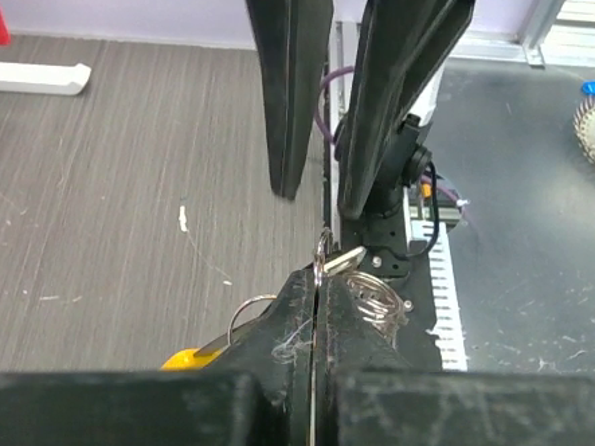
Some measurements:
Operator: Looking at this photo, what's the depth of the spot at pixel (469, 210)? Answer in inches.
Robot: around 23.3 in
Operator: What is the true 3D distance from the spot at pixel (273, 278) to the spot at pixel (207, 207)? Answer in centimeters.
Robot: around 11.2 cm
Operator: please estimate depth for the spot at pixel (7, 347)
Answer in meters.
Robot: around 0.486 m
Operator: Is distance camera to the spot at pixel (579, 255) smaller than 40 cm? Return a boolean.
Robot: false
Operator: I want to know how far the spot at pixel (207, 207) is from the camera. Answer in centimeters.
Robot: around 57.8 cm
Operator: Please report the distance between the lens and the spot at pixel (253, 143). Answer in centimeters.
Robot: around 63.1 cm
